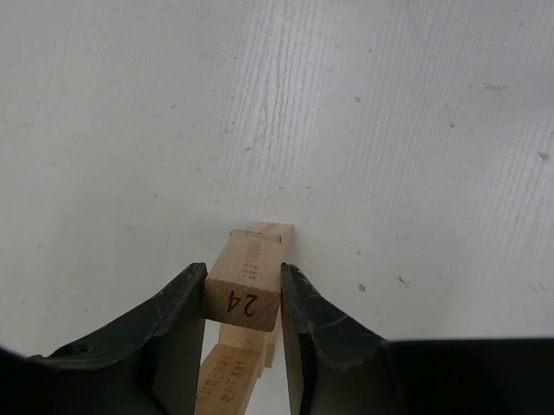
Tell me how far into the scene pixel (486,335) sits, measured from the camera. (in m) approx. 0.278 m
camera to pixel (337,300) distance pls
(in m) approx. 0.288 m
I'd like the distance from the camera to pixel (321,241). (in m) approx. 0.288 m
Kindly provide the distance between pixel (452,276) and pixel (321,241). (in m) approx. 0.090 m
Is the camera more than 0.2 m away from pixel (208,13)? yes
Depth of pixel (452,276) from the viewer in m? approx. 0.278 m
